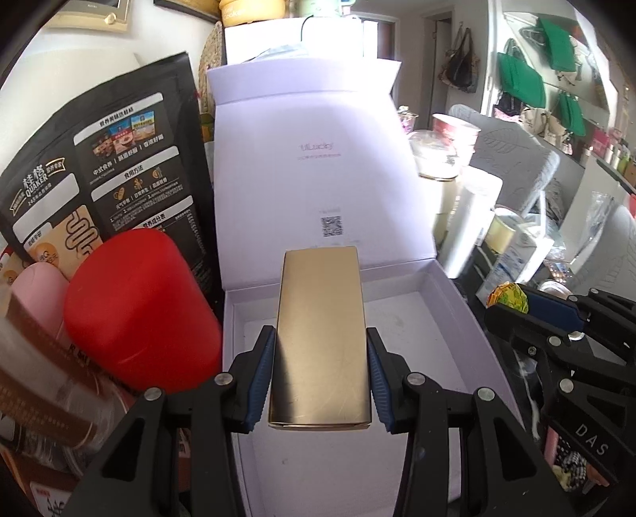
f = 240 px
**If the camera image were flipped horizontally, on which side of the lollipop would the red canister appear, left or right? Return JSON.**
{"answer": "right"}

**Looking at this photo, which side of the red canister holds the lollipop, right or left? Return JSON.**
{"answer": "right"}

